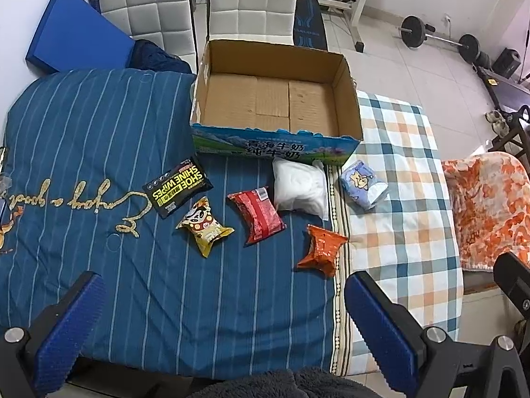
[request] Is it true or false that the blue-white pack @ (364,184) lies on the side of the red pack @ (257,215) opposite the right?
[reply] false
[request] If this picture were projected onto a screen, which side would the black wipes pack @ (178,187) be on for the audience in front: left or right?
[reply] left
